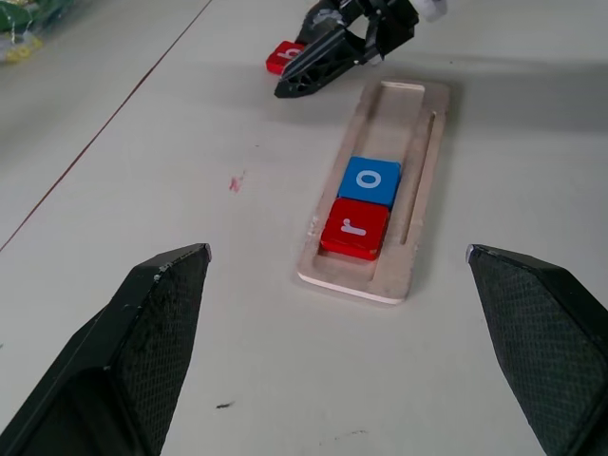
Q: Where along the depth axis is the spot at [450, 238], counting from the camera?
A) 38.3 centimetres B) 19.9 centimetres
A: B
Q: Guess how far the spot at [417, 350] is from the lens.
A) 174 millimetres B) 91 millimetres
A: A
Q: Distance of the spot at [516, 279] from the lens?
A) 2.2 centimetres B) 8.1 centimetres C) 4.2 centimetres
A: B
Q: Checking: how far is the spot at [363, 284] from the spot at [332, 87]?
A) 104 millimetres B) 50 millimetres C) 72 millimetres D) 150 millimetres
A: D
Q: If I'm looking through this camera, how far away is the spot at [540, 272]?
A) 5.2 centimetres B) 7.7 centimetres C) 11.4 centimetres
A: B
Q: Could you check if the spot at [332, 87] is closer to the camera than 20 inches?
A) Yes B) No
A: A
